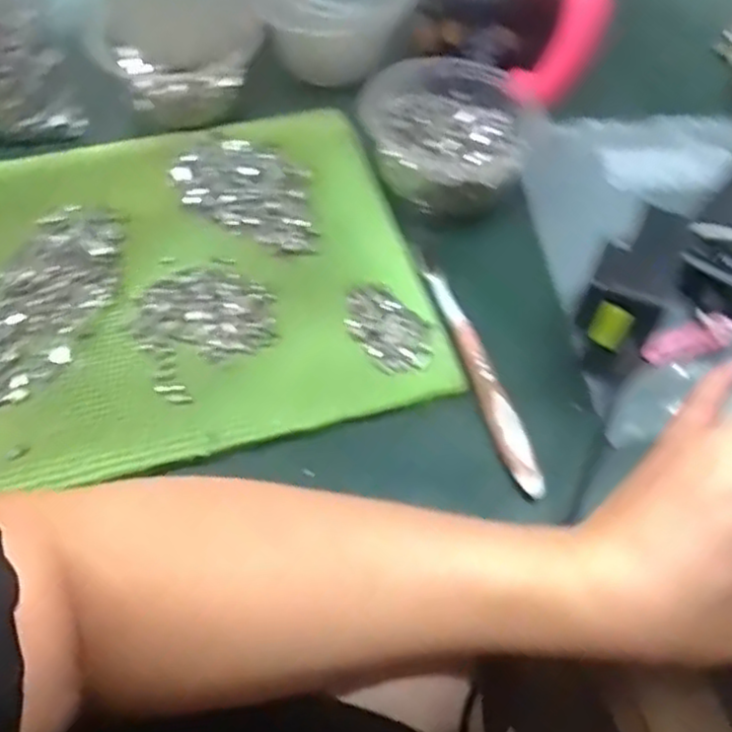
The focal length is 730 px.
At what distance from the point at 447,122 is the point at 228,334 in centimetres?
22.2

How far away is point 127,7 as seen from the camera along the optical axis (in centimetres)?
52.0

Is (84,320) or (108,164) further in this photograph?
(108,164)

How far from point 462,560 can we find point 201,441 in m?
0.168

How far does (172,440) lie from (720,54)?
0.574 m

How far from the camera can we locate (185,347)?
418 mm

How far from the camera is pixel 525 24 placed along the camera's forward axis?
53.6 centimetres

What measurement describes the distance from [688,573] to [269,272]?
0.297m

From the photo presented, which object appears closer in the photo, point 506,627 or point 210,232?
point 506,627

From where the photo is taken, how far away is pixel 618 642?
260 mm

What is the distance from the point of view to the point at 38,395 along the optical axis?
1.304ft

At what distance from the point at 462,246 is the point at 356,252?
7.7cm

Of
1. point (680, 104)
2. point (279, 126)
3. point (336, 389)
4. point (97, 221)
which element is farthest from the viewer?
point (680, 104)

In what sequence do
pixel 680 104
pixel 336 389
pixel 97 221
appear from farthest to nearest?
1. pixel 680 104
2. pixel 97 221
3. pixel 336 389

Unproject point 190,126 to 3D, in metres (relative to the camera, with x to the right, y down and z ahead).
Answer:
(-0.129, -0.176, 0.538)

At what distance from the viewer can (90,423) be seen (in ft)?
1.269

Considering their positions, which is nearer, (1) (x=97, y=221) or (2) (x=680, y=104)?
(1) (x=97, y=221)

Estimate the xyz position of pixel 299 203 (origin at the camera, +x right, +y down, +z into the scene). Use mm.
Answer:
(-45, -109, 492)

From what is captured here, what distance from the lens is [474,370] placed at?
0.416 meters

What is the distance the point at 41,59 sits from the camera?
510 mm

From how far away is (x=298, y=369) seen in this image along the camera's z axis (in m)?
0.412

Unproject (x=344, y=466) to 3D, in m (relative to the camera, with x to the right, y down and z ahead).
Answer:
(-0.011, 0.054, 0.393)

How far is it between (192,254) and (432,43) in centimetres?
24.8
